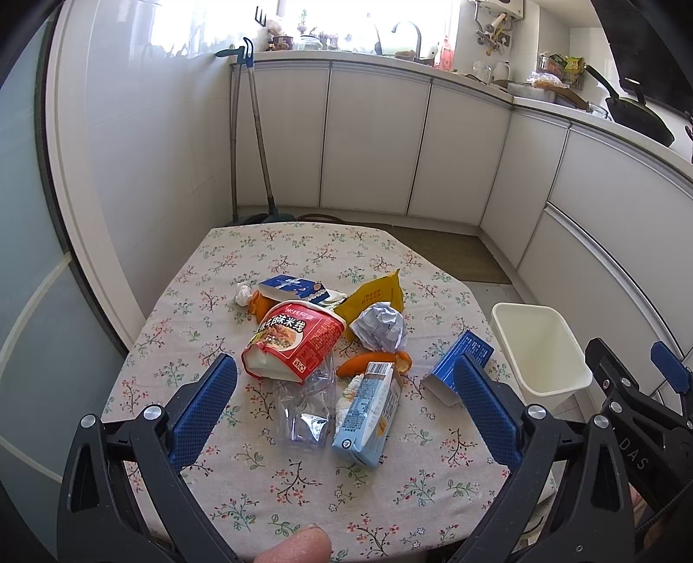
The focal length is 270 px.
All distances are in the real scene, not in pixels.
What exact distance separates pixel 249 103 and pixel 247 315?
927 millimetres

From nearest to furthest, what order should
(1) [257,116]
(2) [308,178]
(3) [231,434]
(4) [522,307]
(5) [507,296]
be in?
(3) [231,434]
(4) [522,307]
(1) [257,116]
(5) [507,296]
(2) [308,178]

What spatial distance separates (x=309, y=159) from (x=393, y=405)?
102.4 centimetres

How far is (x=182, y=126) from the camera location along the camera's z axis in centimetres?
57.8

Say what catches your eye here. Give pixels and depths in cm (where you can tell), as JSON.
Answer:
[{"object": "broom", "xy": [247, 139], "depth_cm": 95.5}, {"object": "light blue carton", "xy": [368, 416], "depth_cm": 25.5}, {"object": "floral tablecloth", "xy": [303, 477], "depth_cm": 23.8}, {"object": "clear crushed bottle", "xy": [308, 412]}, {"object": "red noodle cup", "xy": [295, 342], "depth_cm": 29.2}, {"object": "yellow packet", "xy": [375, 295], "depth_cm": 42.1}]

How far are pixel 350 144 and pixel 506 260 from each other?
2.825 ft

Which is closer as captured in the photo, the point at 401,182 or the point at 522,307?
the point at 522,307

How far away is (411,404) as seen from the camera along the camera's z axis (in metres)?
0.33

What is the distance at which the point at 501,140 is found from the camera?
959 millimetres

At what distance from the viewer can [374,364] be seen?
12.57 inches

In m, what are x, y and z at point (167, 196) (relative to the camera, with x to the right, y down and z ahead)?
(-0.496, -0.241, 0.594)

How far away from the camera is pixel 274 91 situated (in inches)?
32.89

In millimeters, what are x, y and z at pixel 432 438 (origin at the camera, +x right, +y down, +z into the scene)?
(109, 196, 285)

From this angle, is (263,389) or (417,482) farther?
(263,389)

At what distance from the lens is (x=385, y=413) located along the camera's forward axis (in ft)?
0.90

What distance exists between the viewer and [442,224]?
1.27 m

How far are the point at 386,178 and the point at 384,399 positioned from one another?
1.03 metres

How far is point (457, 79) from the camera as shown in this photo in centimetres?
78.7
